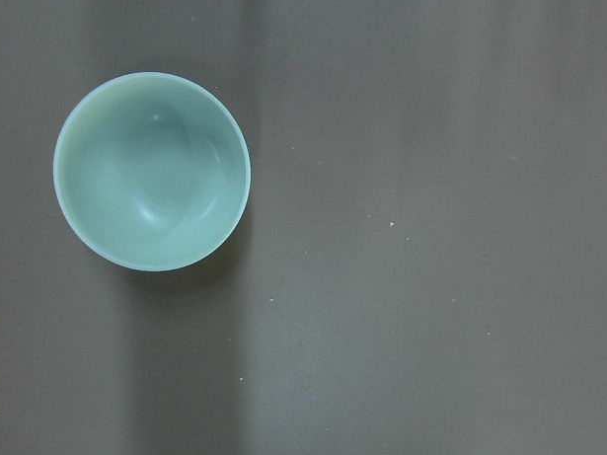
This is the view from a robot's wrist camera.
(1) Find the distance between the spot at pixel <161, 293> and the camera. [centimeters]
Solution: It's about 37.6 centimeters away.
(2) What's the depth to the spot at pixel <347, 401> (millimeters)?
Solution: The camera is 382 millimeters from the spot at pixel <347, 401>.
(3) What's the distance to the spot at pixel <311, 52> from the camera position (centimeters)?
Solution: Around 35.8 centimeters.
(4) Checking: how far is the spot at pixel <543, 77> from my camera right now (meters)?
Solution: Around 0.358 meters.
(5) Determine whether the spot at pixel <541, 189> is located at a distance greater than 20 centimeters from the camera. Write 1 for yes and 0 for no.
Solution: 1
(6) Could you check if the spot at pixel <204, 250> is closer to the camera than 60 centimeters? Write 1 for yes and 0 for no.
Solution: 1
